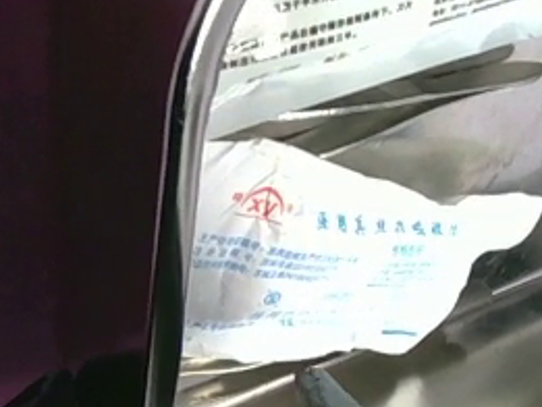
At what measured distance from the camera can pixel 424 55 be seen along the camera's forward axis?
0.444ft

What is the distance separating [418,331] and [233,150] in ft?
0.269

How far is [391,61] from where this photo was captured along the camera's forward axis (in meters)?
0.132

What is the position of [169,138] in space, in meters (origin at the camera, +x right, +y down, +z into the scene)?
(-0.010, -0.007, 0.082)

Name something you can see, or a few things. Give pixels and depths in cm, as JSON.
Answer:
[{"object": "crumpled white packet", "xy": [343, 258], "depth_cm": 15.0}]

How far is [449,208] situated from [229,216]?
54 mm

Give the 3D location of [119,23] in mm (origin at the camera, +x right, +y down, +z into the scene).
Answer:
(-17, -20, 89)

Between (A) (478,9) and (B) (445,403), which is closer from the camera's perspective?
(A) (478,9)

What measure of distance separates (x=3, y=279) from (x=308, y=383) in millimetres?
53

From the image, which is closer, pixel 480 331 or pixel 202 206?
pixel 202 206

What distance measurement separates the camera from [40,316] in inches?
5.56

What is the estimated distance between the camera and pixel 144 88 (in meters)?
0.085

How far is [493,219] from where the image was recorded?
6.88 inches

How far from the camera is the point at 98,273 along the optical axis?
11.5 centimetres

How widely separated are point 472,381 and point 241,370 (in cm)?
6.7

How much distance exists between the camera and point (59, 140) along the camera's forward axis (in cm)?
12.0

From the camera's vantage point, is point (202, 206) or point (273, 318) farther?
point (273, 318)

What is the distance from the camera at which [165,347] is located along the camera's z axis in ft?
0.323
